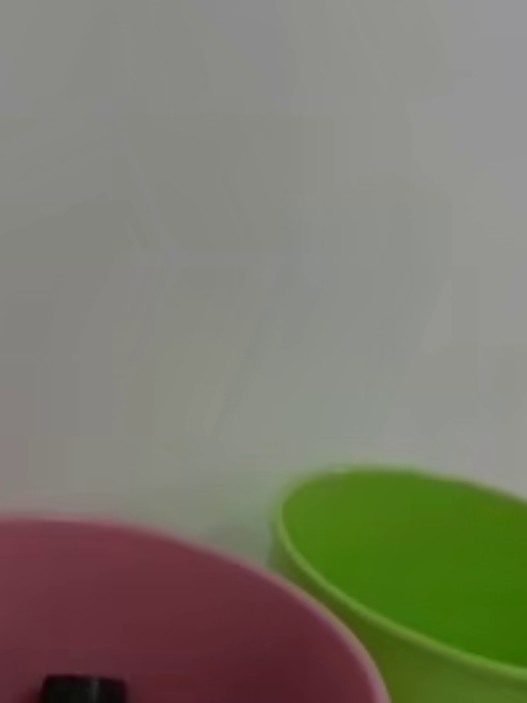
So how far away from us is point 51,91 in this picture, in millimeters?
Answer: 330 mm
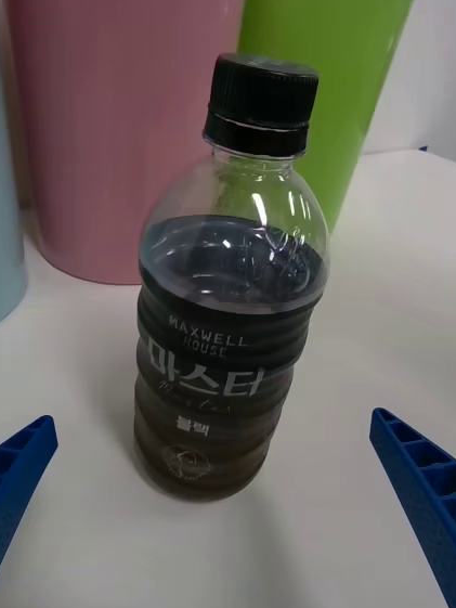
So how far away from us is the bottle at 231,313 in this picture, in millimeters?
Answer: 131 mm
